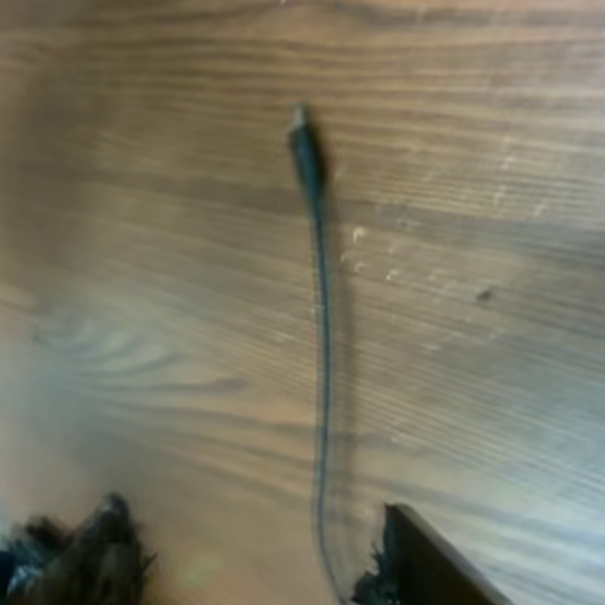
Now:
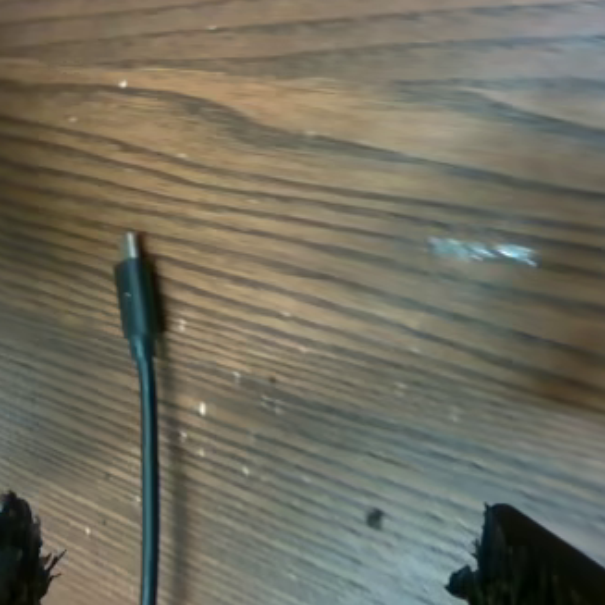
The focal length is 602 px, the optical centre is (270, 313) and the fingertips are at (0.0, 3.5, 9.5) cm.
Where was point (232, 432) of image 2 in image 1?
[379, 245]
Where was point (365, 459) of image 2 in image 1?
[479, 250]
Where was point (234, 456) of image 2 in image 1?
[382, 263]
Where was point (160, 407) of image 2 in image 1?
[325, 238]
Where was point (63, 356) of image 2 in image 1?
[258, 210]
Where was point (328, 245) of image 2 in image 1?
[443, 92]
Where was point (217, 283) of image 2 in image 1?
[361, 135]
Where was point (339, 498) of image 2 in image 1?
[460, 283]
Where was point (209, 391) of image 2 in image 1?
[362, 217]
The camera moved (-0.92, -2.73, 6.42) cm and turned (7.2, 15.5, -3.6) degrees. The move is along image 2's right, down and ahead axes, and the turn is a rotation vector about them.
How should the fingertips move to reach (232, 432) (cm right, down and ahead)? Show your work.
Match in image 1: (379, 245)
Lens distortion: small
Corrected for the turn = (379, 245) rotated by (-7.2, -15.5, 3.6) degrees = (216, 323)
Shift in y = 323 - 432 = -109 px
Pixels from centre = 323 - 313 = 10 px
Depth = (focal length · move down - pixels from centre · move ahead) / shift = (602 · (-2.73) - 10 · 6.42) / (-109) = (-1643.46 - 64.2) / (-109) = -1707.66 / (-109) = 15.7 cm
Right of the camera = (x - centre x) · depth / focal length = (232 - 270) · 15.7 / 602 = -1.0 cm
Down from the camera = (y - centre y) · depth / focal length = (432 - 313) · 15.7 / 602 = 3.1 cm
From the fingertips = (right, down, depth) - fingertips = (-1.0, 3.1, 15.7) - (0.0, 3.5, 9.5) = (-1.0, -0.4, 6.2) cm
Is that point where the fingertips would close? no
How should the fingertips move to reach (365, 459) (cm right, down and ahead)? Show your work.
Match in image 1: (479, 250)
Lens distortion: small
Corrected for the turn = (479, 250) rotated by (-7.2, -15.5, 3.6) degrees = (309, 335)
Shift in y = 335 - 459 = -124 px
Pixels from centre = 335 - 313 = 22 px
Depth = (focal length · move down - pixels from centre · move ahead) / shift = (602 · (-2.73) - 22 · 6.42) / (-124) = (-1643.46 - 141.24) / (-124) = -1784.7 / (-124) = 14.4 cm
Right of the camera = (x - centre x) · depth / focal length = (365 - 270) · 14.4 / 602 = 2.3 cm
Down from the camera = (y - centre y) · depth / focal length = (459 - 313) · 14.4 / 602 = 3.5 cm
From the fingertips = (right, down, depth) - fingertips = (2.3, 3.5, 14.4) - (0.0, 3.5, 9.5) = (2.3, 0.0, 4.9) cm
Is that point where the fingertips would close? no
